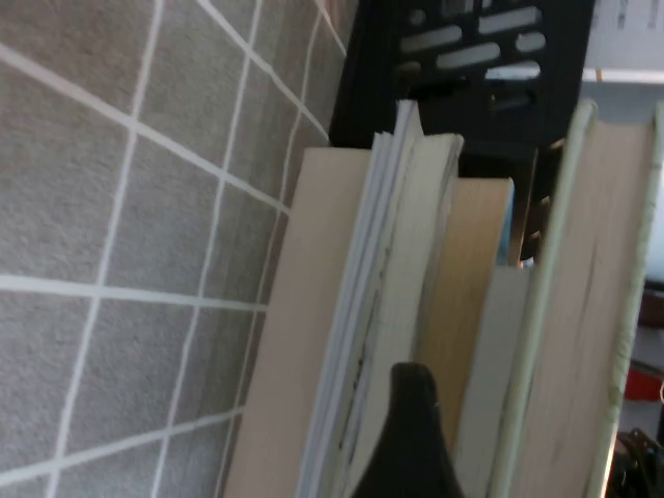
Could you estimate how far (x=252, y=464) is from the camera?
0.25m

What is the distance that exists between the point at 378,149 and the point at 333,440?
0.351ft

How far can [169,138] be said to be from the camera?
6.70 inches

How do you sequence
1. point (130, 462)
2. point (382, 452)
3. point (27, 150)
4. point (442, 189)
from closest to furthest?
point (382, 452), point (27, 150), point (130, 462), point (442, 189)

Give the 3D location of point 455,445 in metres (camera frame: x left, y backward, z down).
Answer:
(-0.049, -0.243, 0.073)

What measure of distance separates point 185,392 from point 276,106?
0.11m

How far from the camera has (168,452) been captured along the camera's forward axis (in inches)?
7.74

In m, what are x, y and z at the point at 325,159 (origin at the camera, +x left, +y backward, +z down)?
(0.001, -0.265, -0.042)

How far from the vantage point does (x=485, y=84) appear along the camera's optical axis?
282 mm

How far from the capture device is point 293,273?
0.851 feet

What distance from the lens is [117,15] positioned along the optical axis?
5.62 inches

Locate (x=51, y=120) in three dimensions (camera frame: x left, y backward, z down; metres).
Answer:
(0.056, -0.129, -0.028)

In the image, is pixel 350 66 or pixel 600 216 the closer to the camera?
pixel 600 216

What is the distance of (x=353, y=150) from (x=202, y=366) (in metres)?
0.11

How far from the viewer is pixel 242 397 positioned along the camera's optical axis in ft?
0.82

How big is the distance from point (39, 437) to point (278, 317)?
0.417ft

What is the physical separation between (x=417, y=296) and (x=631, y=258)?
0.253ft

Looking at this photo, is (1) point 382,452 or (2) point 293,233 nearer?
(1) point 382,452

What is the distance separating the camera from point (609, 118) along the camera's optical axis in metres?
0.37

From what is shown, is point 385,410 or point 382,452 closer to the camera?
point 382,452

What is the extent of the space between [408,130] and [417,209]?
0.03 m

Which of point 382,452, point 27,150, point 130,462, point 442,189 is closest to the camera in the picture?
point 382,452

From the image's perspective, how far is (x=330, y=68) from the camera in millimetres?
282
